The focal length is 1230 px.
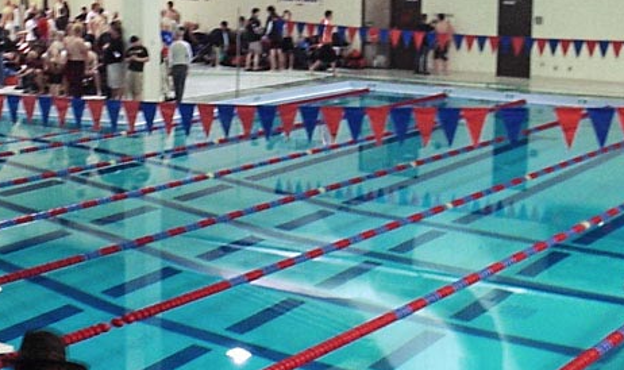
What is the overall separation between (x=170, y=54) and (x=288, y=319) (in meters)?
10.3

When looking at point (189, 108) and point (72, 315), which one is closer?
point (72, 315)

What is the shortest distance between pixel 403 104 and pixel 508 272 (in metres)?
10.1

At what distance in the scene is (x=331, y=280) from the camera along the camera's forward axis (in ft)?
31.7

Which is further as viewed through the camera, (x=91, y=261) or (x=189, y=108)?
(x=189, y=108)

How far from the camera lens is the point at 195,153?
15.4 meters

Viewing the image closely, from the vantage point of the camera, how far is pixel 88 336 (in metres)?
7.98

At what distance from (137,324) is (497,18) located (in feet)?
52.2

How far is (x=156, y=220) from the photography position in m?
11.5

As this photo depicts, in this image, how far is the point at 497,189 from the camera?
1342cm

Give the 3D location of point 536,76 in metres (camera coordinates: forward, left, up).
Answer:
(22.91, -4.09, 1.98)

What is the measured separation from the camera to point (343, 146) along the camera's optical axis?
1631 centimetres

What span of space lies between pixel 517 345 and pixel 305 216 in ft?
13.1

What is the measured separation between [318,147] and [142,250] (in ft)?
19.6

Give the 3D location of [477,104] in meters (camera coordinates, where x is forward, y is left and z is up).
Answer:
(19.78, -2.60, 1.27)

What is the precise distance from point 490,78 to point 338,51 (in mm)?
3194

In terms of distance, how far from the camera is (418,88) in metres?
21.7

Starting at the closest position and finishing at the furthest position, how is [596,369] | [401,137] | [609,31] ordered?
[596,369]
[401,137]
[609,31]

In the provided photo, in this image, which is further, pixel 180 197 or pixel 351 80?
pixel 351 80

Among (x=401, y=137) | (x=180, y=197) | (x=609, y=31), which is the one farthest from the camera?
(x=609, y=31)

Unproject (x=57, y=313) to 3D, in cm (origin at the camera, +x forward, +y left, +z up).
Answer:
(865, 181, -92)

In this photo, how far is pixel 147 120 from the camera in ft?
45.3

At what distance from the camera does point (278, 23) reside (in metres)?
25.2
